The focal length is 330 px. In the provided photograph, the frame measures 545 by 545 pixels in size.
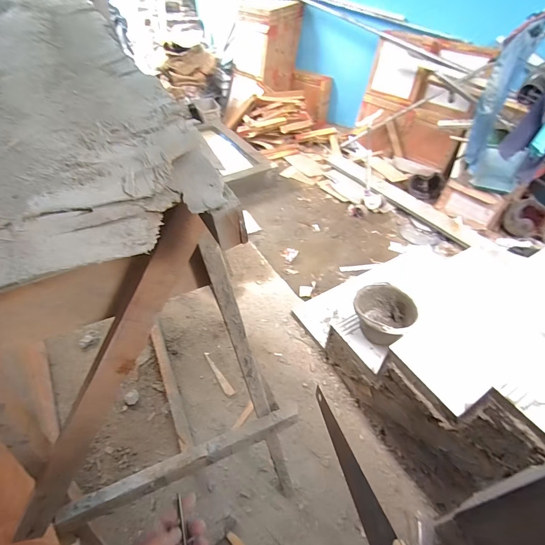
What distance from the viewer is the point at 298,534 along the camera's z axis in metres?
1.13

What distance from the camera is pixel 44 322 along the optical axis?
1.843ft

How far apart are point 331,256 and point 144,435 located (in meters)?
1.65

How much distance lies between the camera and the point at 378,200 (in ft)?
8.82

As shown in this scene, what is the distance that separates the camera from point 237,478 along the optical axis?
124.4 cm

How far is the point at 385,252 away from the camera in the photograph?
236.2 cm

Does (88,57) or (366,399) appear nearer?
(88,57)

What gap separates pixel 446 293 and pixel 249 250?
1.15 meters

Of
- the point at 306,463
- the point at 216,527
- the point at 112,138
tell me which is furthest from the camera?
the point at 306,463

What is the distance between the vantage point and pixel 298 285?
2.20m

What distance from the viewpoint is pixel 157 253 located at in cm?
49.2

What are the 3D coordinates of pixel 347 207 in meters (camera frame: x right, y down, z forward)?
(0.618, -0.536, 2.747)

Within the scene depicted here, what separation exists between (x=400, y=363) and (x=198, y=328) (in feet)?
3.31

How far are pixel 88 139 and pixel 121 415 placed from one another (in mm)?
1329

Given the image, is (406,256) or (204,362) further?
(406,256)

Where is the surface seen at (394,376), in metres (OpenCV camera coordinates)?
(0.422, 0.359, 1.155)

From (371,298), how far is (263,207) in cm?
163.9

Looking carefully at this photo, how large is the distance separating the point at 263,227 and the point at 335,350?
4.765 feet

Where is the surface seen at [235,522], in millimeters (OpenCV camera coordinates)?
(-125, 856, 1141)

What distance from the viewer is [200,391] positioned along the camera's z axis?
1500mm

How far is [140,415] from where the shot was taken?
1415 mm

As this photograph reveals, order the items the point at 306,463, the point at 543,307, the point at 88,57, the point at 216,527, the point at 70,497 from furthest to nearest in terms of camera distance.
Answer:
the point at 543,307 → the point at 306,463 → the point at 216,527 → the point at 70,497 → the point at 88,57

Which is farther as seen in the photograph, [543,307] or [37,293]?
[543,307]
